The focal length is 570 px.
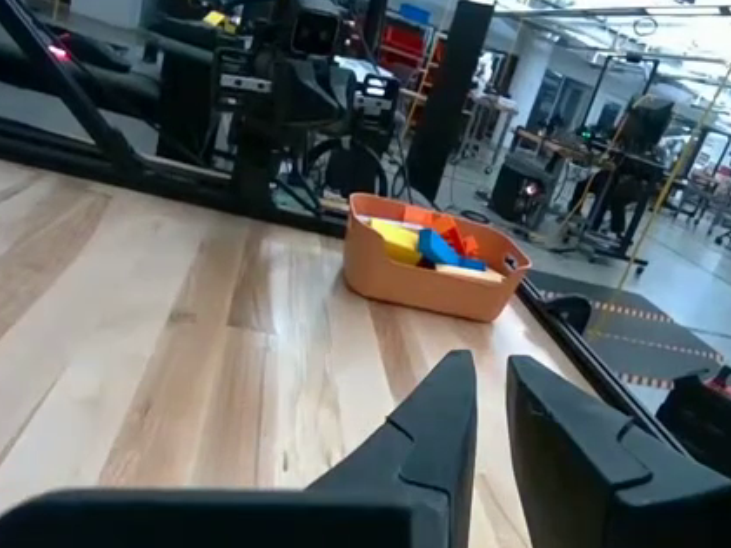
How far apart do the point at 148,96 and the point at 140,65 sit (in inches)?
5.73

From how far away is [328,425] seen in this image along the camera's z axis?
38.7 cm

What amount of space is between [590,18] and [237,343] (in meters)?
5.441

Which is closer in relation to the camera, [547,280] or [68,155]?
[68,155]

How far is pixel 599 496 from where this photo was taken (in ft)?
0.200

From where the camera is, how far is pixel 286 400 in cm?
40.0

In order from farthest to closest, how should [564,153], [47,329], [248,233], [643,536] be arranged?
[564,153] > [248,233] > [47,329] > [643,536]

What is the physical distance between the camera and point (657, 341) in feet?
11.050

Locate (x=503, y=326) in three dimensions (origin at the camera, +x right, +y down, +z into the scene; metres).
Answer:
(0.160, 0.060, 0.636)

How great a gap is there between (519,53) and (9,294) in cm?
536.9

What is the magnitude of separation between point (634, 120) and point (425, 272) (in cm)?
447.7

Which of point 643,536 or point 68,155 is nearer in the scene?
point 643,536

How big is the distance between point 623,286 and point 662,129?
129.9 centimetres

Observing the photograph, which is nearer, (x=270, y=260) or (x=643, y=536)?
(x=643, y=536)

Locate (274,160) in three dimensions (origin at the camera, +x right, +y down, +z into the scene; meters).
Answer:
(-0.111, -0.141, 0.729)

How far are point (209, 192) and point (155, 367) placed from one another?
0.378m

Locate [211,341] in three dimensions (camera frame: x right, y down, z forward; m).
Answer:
(-0.114, 0.051, 0.446)

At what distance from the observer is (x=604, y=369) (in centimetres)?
55.5

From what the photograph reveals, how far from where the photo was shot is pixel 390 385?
0.455m

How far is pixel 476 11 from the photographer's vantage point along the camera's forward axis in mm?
3697

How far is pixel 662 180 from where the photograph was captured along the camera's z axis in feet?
14.781

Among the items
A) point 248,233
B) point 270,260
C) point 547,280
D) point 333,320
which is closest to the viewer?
point 333,320

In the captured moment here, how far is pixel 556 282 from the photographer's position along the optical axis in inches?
153.64
